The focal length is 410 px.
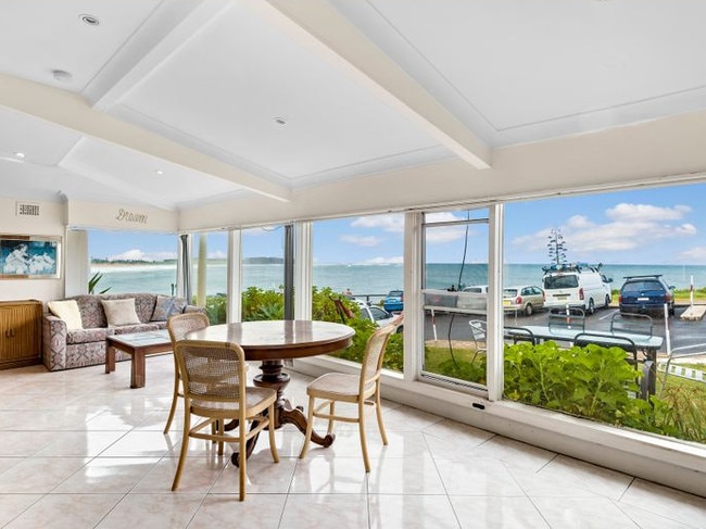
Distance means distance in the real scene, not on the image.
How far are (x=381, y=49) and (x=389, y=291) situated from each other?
9.03 feet

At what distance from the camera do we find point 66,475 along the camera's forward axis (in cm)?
258

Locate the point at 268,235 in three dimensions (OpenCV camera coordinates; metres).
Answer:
(-1.22, -0.42, 5.87)

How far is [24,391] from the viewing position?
423 cm

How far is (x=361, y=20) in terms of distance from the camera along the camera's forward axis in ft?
6.74

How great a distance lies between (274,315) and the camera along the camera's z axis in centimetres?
580

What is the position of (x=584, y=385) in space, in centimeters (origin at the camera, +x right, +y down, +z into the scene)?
(173, 90, 302)

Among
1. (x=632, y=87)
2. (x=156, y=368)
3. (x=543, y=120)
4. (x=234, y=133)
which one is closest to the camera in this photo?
(x=632, y=87)

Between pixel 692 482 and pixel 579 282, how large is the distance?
138 cm

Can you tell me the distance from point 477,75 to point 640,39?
0.78 m

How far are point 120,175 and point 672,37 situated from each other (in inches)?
240

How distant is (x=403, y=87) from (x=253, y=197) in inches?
143

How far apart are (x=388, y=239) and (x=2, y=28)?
11.3ft

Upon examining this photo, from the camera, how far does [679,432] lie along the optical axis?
264 cm

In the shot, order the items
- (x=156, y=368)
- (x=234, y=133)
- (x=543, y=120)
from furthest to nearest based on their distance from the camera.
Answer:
1. (x=156, y=368)
2. (x=234, y=133)
3. (x=543, y=120)

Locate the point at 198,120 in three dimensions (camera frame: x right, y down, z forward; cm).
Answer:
(-134, -125, 352)

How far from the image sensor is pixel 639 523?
2.17 meters

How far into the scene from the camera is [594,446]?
2812 mm

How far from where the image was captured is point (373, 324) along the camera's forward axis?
479 centimetres

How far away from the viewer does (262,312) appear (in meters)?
5.98

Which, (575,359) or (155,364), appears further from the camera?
(155,364)

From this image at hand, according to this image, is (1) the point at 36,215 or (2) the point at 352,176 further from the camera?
(1) the point at 36,215
